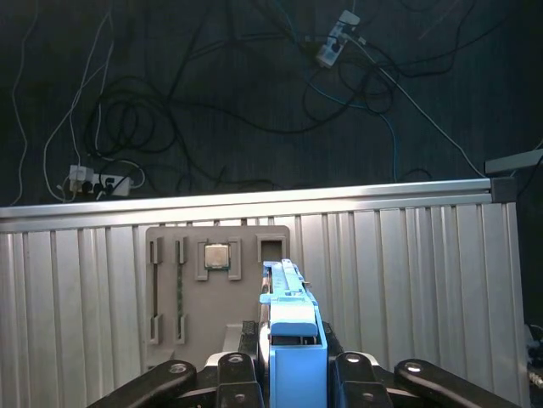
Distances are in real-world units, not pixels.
Judging from the image, how far is the point at <285, 219> from the point at <196, 48>?
109.0 cm
What's the 3D distance the point at <237, 149> to the point at <322, 192>?
87.3 cm
What's the straight distance from the point at <20, 370> over to the point at <237, 31>?
127.4 cm
What depth would a depth sensor at the camera report for the point at <20, 370>?
47.9 cm
For my depth test, please say which of the point at <196, 48> and the point at <285, 219> is the farther object.
the point at <196, 48>
Give me the difference in range between the point at <237, 149> and the point at <322, 192>, the first being farther.
82.1 cm
Report the depth value at the point at <219, 234>.
48.1 cm
